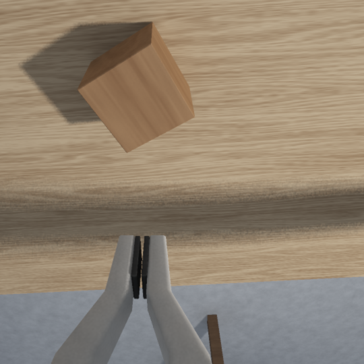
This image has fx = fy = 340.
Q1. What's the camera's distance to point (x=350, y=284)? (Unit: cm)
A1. Approximately 193.4cm

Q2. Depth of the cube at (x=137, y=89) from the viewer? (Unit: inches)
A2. Approximately 8.1in

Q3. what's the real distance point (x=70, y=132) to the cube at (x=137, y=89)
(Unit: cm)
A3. Approximately 10.1cm

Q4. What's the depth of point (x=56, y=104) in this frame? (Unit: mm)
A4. Approximately 264mm

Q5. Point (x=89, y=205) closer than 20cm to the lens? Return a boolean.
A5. False

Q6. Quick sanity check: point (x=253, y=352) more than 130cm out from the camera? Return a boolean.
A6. True

